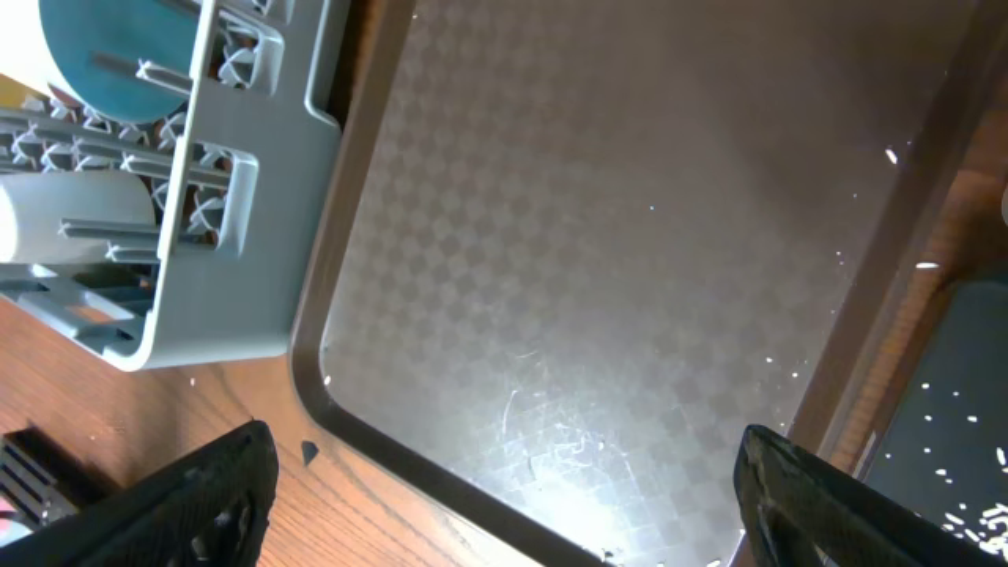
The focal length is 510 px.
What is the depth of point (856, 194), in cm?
22.1
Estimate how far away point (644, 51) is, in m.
0.257
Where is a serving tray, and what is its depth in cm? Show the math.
Pixel: (632, 237)
Endpoints: (307, 282), (901, 282)
Span in the image = 901 - 307 = 594 px
True span ≈ 32.2 cm
Distance = focal length * true span / span in the image = 510 * 32.2 / 594 = 27.6 cm
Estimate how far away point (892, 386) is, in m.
0.216
